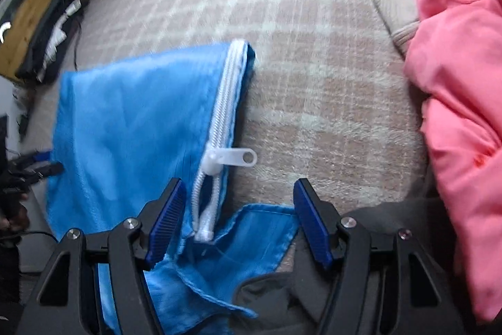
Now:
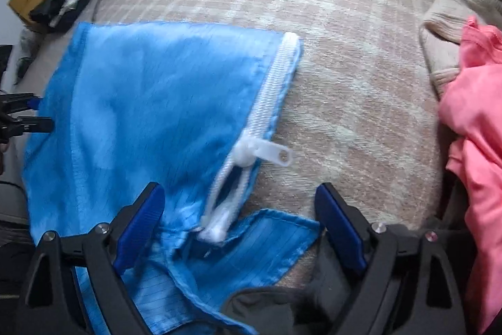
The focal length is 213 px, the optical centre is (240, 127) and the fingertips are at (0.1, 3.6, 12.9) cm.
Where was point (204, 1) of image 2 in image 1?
[166, 26]
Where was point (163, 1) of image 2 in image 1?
[131, 34]
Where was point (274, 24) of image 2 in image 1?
[229, 31]
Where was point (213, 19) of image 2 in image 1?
[176, 42]
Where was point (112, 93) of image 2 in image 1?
[104, 134]
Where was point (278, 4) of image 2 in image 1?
[230, 10]
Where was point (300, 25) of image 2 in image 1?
[252, 26]
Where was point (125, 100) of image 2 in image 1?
[115, 137]
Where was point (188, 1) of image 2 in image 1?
[152, 29]
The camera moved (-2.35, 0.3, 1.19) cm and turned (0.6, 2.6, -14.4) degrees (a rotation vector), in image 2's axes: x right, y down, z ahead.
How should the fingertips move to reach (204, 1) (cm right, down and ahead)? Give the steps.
Same point in image 1: (166, 26)
Lens distortion: too large to triangulate
Depth ~ 18.6 cm
Right of the camera ~ -3.6 cm
Down from the camera ~ -12.6 cm
From the fingertips = (right, down, depth) - fingertips = (-3.6, -12.6, 18.6) - (0.1, 3.6, 12.9) = (-3.7, -16.2, 5.7) cm
Between the fingers? no
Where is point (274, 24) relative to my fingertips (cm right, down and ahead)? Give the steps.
Same point in image 1: (229, 31)
Lens distortion: too large to triangulate
Depth ~ 14.9 cm
Right of the camera ~ 2.6 cm
Down from the camera ~ -7.9 cm
From the fingertips = (right, down, depth) - fingertips = (2.6, -7.9, 14.9) - (0.1, 3.6, 12.9) = (2.5, -11.5, 2.0) cm
Between the fingers? no
